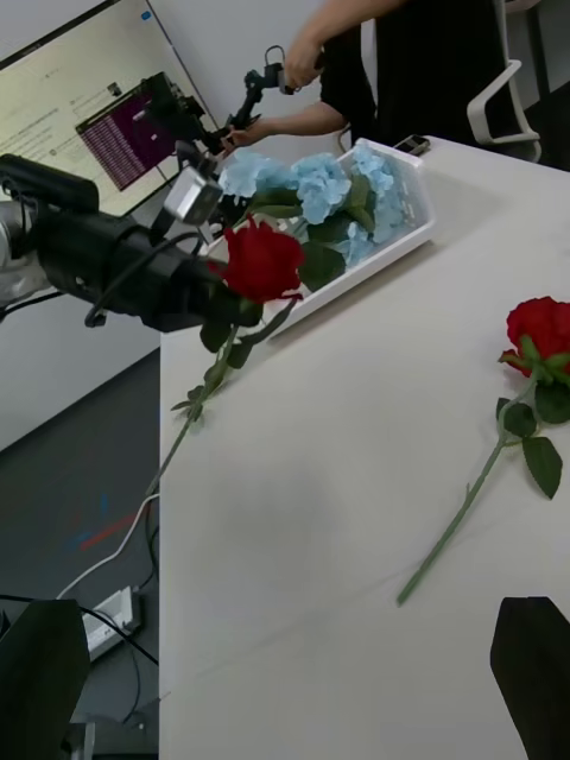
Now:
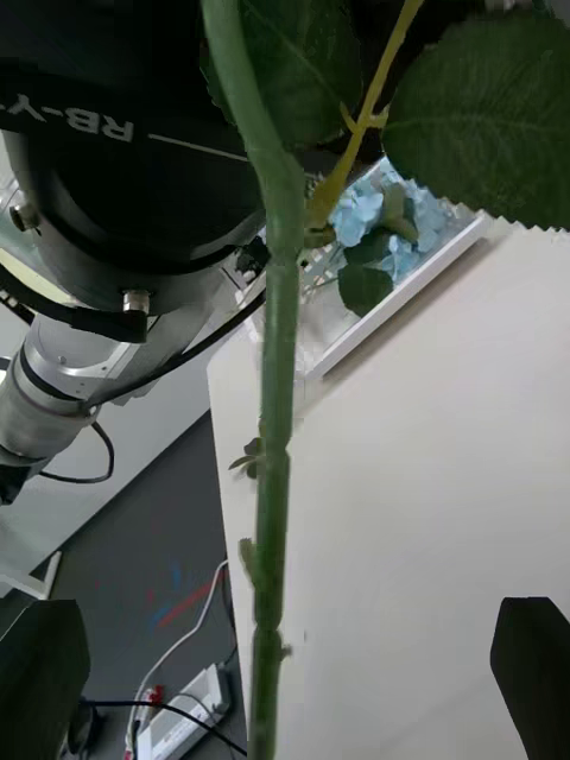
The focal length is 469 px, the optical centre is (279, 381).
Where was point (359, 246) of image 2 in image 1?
[321, 225]
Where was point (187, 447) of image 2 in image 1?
[128, 383]
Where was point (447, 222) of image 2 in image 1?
[403, 219]
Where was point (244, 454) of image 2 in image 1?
[186, 398]
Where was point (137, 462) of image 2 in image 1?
[75, 391]
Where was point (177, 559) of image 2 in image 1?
[105, 489]
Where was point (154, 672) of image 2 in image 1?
[70, 590]
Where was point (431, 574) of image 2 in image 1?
[328, 516]
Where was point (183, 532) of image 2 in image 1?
[114, 465]
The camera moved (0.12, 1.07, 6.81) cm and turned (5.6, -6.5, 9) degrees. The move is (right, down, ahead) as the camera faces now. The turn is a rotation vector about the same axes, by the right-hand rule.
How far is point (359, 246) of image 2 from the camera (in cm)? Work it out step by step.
Match in image 1: (321, 225)
Lens distortion: small
Corrected for the turn = (321, 225) rotated by (-5.6, 6.5, -9) degrees = (352, 264)
Disparity in y = 264 - 246 = 18 px
Pixels from centre = 264 - 381 = -117 px
Depth = (focal length * move down - pixels from centre * move ahead) / disparity = (469 * 1.07 - (-117) * 6.81) / 18 = (501.83 - (-796.77)) / 18 = 1298.6 / 18 = 72.1 cm
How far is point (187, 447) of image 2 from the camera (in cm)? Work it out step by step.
Match in image 1: (128, 383)
Lens distortion: small
Corrected for the turn = (128, 383) rotated by (-5.6, 6.5, -9) degrees = (189, 447)
Disparity in x = 189 - 187 = 2 px, too small to triangulate
Estimated depth: about 273.3 cm
